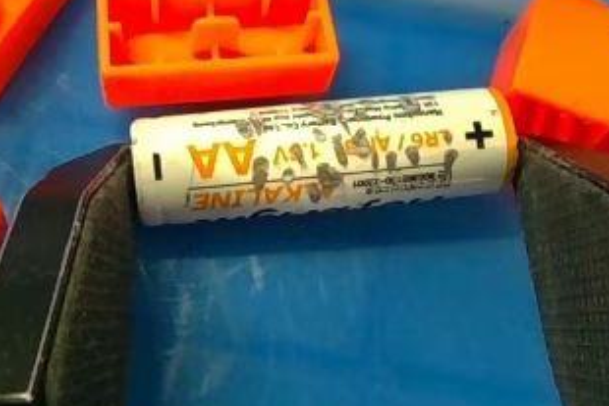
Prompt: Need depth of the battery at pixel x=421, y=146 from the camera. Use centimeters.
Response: Its depth is about 10.5cm.

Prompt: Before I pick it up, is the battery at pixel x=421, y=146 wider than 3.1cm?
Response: No

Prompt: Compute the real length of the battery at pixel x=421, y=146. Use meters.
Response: It comes to about 0.052m.

